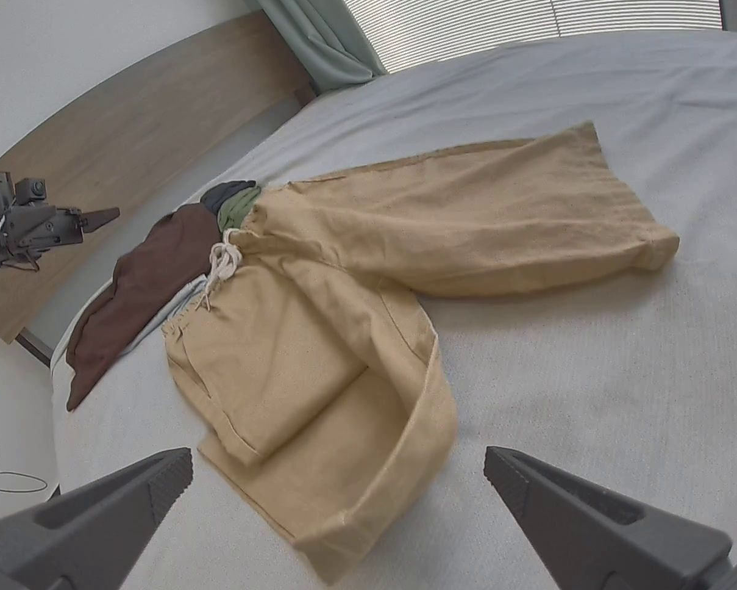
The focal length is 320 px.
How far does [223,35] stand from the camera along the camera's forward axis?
912mm

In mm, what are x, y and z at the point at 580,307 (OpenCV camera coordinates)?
(130, 8, 176)

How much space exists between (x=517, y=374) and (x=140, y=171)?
3.556 ft

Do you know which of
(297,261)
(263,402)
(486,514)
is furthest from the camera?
(297,261)

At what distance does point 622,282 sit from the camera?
0.564ft

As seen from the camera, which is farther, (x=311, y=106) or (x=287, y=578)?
(x=311, y=106)

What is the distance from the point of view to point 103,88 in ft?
2.15

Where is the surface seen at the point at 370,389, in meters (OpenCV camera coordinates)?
(0.002, 0.061, 0.200)

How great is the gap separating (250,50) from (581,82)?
1.18 m

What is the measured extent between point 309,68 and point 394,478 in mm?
1424

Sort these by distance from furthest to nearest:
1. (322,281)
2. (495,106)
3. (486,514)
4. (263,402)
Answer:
1. (495,106)
2. (322,281)
3. (263,402)
4. (486,514)

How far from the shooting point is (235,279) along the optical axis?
1.227 feet

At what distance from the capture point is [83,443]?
0.29 m

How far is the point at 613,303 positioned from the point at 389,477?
16.7cm

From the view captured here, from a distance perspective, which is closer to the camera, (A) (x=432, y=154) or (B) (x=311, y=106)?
(A) (x=432, y=154)

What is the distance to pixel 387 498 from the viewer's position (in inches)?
3.84

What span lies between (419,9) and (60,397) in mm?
1528

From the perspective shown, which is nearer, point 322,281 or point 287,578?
point 287,578

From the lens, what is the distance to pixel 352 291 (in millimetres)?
231

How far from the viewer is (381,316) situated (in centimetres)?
20.3

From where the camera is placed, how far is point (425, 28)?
948 mm

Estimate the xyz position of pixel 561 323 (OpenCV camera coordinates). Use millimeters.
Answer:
(117, 17, 177)

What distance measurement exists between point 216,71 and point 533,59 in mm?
1029
